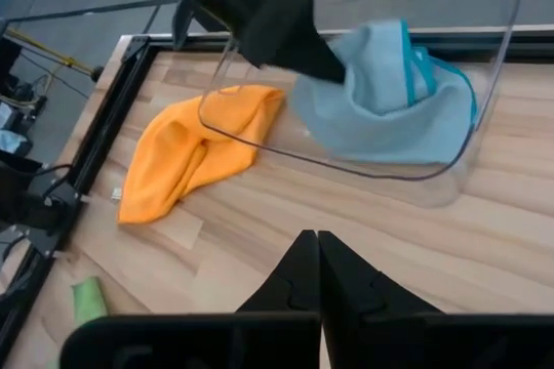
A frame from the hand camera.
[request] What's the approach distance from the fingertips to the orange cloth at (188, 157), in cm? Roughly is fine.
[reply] 35
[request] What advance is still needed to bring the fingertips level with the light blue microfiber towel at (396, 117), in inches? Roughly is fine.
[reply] 8
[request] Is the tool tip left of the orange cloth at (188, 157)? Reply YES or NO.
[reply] NO
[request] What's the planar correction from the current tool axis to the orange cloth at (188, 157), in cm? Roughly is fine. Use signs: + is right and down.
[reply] (-15, 7)
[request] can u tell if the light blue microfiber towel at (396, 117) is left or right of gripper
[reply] right
